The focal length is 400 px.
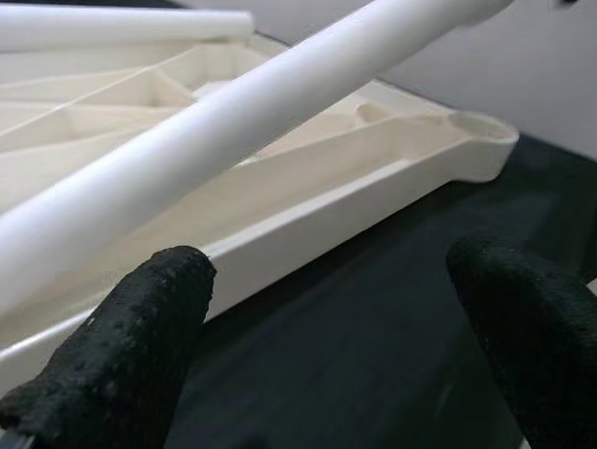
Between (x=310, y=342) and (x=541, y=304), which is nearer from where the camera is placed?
(x=541, y=304)

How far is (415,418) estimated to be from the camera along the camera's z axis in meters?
0.149

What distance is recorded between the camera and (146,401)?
2.51 inches

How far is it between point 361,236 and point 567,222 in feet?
0.540

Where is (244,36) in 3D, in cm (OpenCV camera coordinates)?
(-5.8, -20.0, 41.7)

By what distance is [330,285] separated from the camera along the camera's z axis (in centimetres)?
19.9

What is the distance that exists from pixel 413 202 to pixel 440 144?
0.052 meters

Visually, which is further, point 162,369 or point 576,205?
point 576,205

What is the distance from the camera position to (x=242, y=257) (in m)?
0.164

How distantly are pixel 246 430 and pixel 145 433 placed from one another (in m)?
0.086

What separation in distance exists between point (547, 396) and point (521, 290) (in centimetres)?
1.8

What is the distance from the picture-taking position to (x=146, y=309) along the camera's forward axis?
6.5 cm

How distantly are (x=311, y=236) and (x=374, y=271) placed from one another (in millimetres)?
43

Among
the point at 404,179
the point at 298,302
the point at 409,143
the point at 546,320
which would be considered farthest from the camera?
the point at 409,143

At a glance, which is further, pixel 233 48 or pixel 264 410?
pixel 233 48

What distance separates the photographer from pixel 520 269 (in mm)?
75

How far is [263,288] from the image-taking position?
0.189 metres

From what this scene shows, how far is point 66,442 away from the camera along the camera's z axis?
0.162 feet

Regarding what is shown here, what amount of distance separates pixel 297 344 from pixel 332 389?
0.081 ft

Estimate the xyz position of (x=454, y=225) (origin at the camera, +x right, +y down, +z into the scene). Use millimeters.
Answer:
(101, 1, 253)

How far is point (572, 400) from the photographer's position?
62mm

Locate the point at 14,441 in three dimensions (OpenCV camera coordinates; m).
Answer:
(-0.036, 0.027, 0.050)

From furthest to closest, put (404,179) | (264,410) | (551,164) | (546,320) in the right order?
(551,164), (404,179), (264,410), (546,320)
